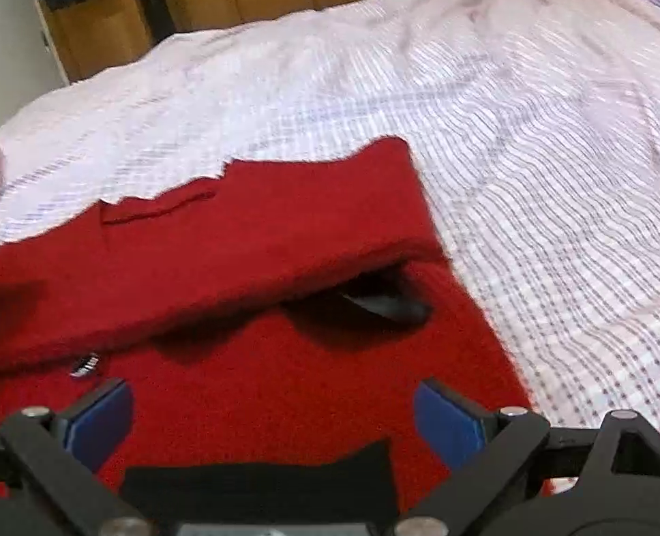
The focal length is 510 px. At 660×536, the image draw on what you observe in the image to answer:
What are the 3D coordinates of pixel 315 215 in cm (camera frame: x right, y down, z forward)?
(-1.0, -3.6, 34.6)

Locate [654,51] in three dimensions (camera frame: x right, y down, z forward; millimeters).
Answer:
(376, -242, 452)

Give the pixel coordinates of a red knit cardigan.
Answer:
(266, 347)

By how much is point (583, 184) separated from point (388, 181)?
0.14 meters

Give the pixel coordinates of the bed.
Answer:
(573, 170)

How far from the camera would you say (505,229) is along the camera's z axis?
0.942 feet

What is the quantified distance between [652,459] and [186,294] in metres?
0.26

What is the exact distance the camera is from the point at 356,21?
3.340 feet

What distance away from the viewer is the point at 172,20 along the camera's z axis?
287.2 centimetres

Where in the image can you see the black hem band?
(259, 484)

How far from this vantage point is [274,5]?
2.49 metres

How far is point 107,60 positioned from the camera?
3003 millimetres

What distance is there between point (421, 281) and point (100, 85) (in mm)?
1239

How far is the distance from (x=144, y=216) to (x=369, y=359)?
284 mm

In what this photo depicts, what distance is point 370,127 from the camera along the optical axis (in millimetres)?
464

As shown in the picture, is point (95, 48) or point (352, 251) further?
point (95, 48)

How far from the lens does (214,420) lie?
0.723 feet

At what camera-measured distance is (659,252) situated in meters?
0.24

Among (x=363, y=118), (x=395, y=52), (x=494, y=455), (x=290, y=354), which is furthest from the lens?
(x=395, y=52)

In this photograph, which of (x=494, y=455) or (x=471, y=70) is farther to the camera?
(x=471, y=70)
